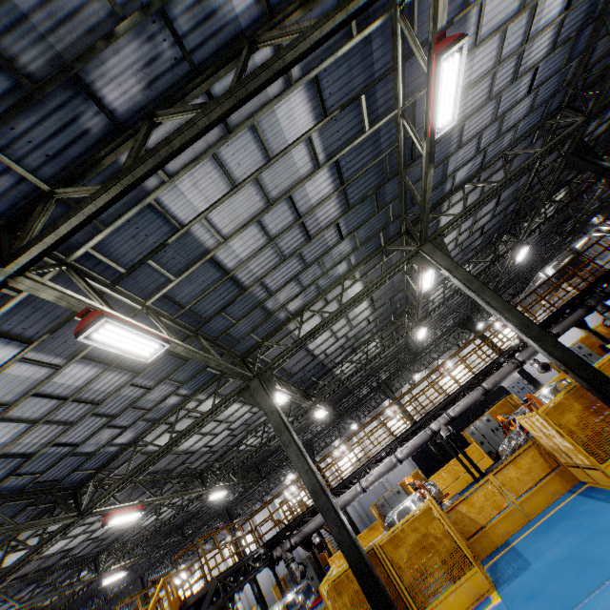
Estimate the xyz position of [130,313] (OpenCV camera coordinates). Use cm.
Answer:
(-407, 19, 710)

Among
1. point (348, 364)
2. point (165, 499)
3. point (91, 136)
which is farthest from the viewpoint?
point (348, 364)

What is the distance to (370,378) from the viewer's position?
25234 millimetres

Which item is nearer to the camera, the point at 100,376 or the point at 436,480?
the point at 100,376

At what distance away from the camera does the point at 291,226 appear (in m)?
7.97

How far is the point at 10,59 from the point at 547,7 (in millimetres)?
11448

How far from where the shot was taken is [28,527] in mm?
9062

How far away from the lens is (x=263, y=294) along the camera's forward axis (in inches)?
371

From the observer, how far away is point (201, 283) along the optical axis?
7711mm

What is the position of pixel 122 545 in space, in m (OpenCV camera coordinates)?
(-11.45, 15.10, 19.14)

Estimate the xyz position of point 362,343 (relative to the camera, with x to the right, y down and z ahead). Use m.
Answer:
(3.37, 2.26, 17.84)

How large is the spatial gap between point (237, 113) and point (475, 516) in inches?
510

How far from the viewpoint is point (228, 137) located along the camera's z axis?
5.53 m

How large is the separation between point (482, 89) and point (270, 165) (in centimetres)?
680

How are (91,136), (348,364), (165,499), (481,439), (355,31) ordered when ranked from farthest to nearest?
(481,439) > (348,364) > (165,499) > (355,31) > (91,136)

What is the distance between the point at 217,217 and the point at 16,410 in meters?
6.65

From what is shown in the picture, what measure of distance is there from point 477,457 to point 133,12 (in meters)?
24.3

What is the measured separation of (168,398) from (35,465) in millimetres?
3903

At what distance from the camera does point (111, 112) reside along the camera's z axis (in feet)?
14.6

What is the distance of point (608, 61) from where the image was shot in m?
11.2

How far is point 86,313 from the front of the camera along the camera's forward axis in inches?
199

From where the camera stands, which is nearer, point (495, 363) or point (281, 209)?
point (281, 209)

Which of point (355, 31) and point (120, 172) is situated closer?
point (120, 172)
